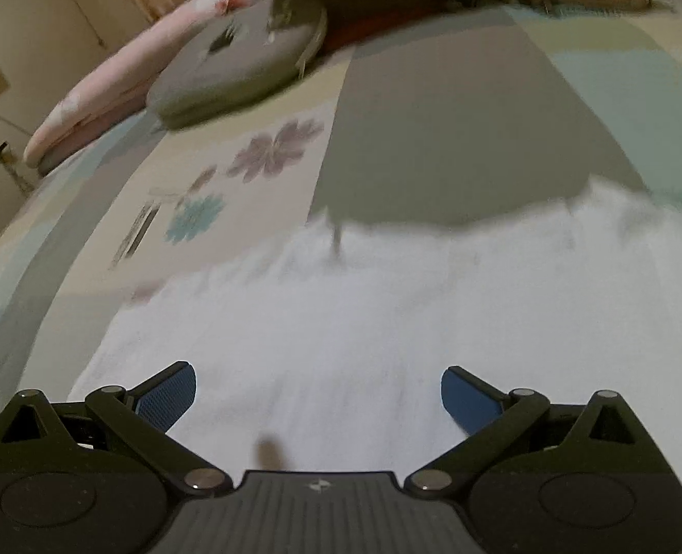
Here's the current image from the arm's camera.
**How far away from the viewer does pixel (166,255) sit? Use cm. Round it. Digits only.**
33

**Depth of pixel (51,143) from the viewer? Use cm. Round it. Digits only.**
94

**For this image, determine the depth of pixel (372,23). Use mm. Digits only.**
535

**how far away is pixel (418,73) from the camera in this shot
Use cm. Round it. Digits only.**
37

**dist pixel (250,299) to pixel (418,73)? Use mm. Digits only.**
307

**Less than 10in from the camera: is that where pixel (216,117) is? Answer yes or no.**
No

